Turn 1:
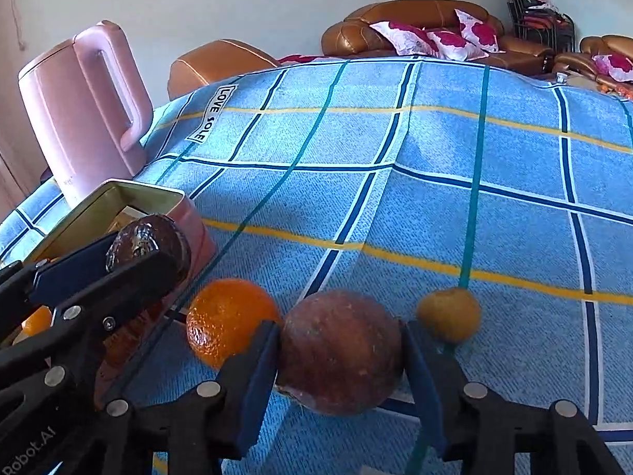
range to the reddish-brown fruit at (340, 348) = 10 cm.
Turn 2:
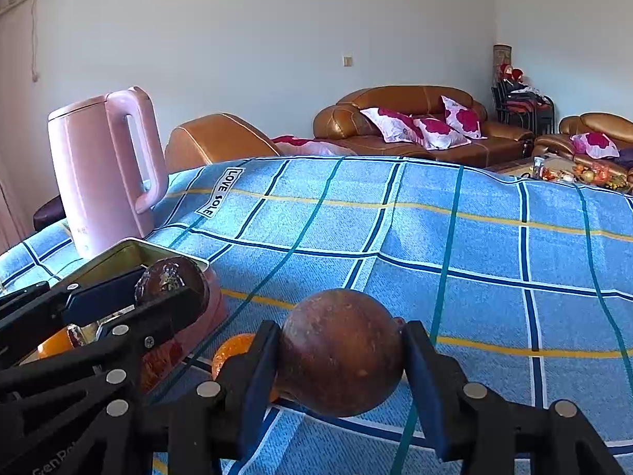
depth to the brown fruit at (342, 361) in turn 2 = 10 cm.
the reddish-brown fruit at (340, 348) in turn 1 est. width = 4 cm.
